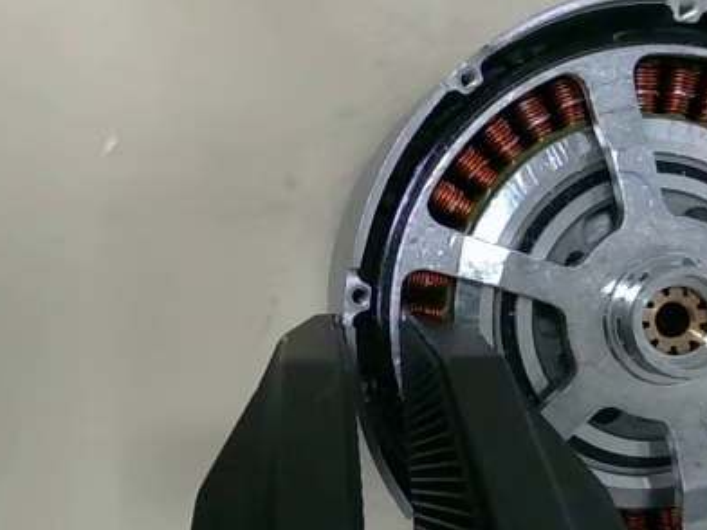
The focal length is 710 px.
Question: What's the distance between the point at (x=397, y=359) and the spoked rotor seen at (x=657, y=312), in inches? Digits only.
Answer: 1.5

Question: I'm wondering how far the motor housing seen at (x=513, y=51) is from the point at (x=20, y=323). Report lengths in inches. Digits only.
Answer: 3.8

Question: Depth estimate for the motor housing seen at (x=513, y=51), please. Report lengths in inches. Digits only.
Answer: 4.5

Question: Depth of the spoked rotor seen at (x=657, y=312) from the viewer, in inches? Digits only.
Answer: 4.3

Question: Kindly provide the distance between the point at (x=457, y=202) and the point at (x=156, y=137). Report lengths in inches. Digits only.
Answer: 2.1

Question: please estimate depth for the point at (x=110, y=67)
Report lengths in inches. Digits only.
Answer: 4.8

Question: Given 2 inches, is the point at (x=457, y=202) nearer the camera than that? Yes or no?
Answer: No.

Question: The point at (x=49, y=511) to the point at (x=197, y=314), how far, in inches? Digits only.
Answer: 1.8

